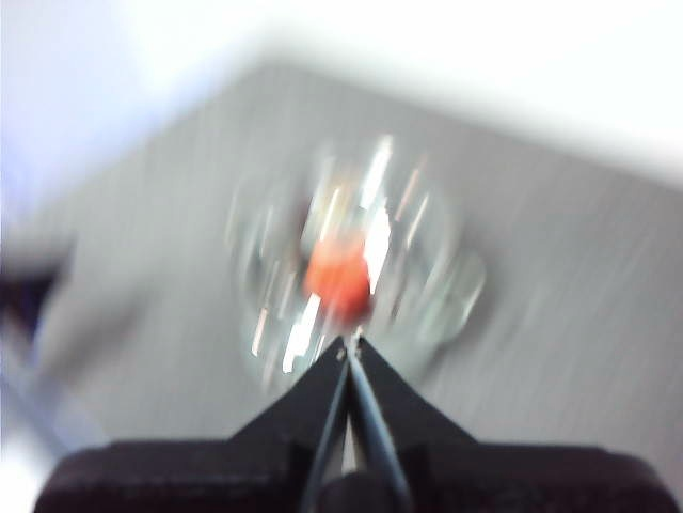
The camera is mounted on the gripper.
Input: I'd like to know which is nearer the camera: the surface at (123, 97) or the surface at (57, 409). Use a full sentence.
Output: Between the surface at (123, 97) and the surface at (57, 409), the lens is nearest to the surface at (57, 409).
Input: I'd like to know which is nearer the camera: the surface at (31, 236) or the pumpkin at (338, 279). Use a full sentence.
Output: Between the surface at (31, 236) and the pumpkin at (338, 279), the lens is nearest to the pumpkin at (338, 279).
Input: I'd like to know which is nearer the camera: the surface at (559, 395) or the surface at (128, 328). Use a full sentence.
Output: Between the surface at (559, 395) and the surface at (128, 328), the lens is nearest to the surface at (559, 395).
